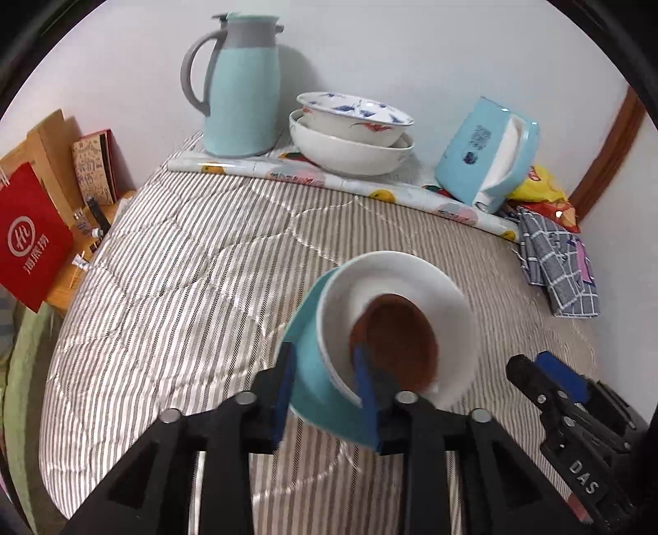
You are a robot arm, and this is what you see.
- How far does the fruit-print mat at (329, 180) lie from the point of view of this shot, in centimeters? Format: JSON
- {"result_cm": 32.3}
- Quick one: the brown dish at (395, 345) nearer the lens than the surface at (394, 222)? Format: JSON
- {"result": true}
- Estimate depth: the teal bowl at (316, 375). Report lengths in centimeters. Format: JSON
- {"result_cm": 18.7}
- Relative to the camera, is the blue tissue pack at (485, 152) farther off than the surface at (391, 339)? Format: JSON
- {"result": true}
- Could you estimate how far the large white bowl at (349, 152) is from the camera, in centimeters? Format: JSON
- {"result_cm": 28.5}
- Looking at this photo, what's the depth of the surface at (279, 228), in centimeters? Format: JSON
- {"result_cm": 28.5}
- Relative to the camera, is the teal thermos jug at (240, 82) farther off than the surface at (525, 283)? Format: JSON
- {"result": false}
